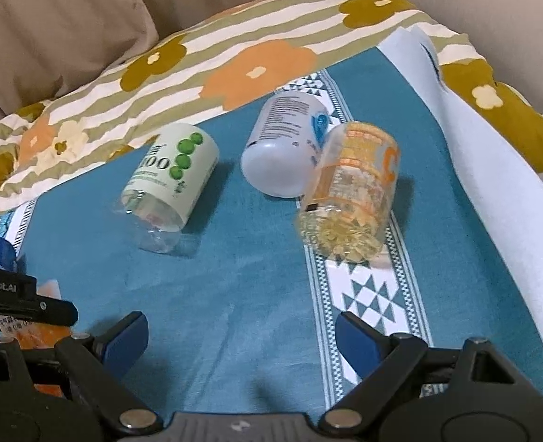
- Could you estimate how much farther pixel 5,165 is from the camera than pixel 438,235? Answer in a sentence.
- Relative to the camera, pixel 5,165 is deeper than pixel 438,235 by 91.8 cm.
- what depth is pixel 113,400 at
Answer in a sentence.
- By my estimate, pixel 113,400 is 5.8 cm from the camera.
- Does pixel 176,344 or pixel 373,398 sit farther from the camera? Answer in a sentence.
- Of pixel 176,344 and pixel 373,398, the one sitting further away is pixel 176,344.
